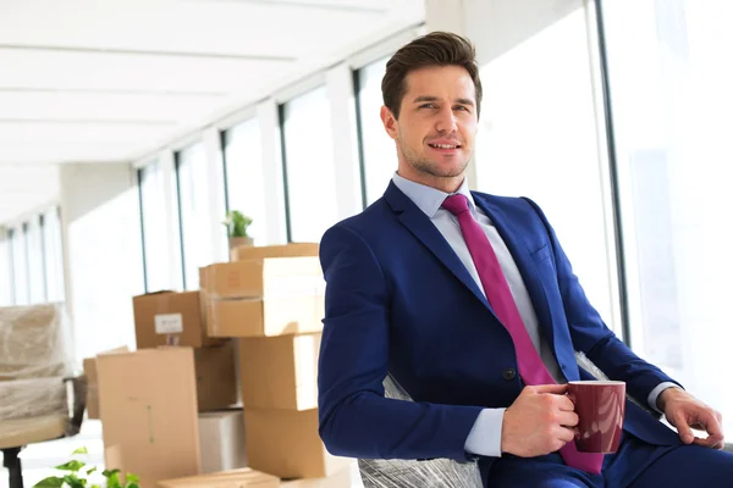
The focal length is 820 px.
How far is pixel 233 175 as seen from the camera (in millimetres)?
7363

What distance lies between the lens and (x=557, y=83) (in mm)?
3746

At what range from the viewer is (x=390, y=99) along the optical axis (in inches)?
53.1

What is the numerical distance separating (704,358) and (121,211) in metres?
7.63

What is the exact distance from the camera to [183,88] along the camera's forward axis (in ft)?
19.8

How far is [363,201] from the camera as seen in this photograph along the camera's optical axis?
18.4 ft

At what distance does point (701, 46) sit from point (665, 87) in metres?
0.22

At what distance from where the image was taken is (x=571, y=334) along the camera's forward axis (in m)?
1.36

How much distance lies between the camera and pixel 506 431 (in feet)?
3.39

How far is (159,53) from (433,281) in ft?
14.1

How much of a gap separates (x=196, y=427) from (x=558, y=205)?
1.88 metres

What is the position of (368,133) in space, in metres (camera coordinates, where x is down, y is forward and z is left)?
(-0.75, 5.54, -0.01)

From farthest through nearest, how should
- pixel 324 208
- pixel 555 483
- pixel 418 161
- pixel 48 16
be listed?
1. pixel 324 208
2. pixel 48 16
3. pixel 418 161
4. pixel 555 483

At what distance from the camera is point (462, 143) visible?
1.30 m

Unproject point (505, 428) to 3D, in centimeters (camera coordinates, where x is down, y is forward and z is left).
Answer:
(23, 103, -17)

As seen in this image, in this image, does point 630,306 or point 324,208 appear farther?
point 324,208

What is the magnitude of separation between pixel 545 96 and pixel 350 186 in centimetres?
204

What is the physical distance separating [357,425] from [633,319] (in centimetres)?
276

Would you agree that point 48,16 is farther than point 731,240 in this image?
Yes

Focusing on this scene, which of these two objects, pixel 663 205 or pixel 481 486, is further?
pixel 663 205

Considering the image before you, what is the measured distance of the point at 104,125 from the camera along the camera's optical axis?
7.18 meters

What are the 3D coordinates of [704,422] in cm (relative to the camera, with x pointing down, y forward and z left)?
(26, 119, -49)

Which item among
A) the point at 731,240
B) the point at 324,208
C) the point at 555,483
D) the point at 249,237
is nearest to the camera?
the point at 555,483
